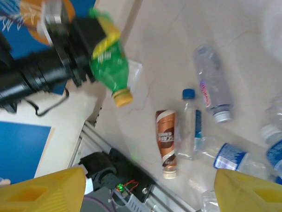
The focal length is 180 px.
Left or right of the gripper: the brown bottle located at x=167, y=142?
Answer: right
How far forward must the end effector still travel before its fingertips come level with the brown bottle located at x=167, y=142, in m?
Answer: 0.277
